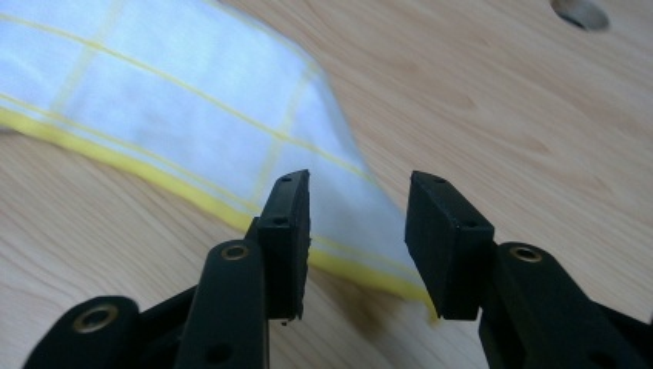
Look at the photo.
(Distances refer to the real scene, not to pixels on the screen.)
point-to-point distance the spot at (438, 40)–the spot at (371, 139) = 105mm
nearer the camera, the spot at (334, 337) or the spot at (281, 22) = the spot at (334, 337)
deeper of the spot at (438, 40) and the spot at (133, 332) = the spot at (438, 40)
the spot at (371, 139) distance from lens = 182mm
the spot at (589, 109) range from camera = 217mm
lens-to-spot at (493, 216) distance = 169mm
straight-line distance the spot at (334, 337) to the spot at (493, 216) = 100mm
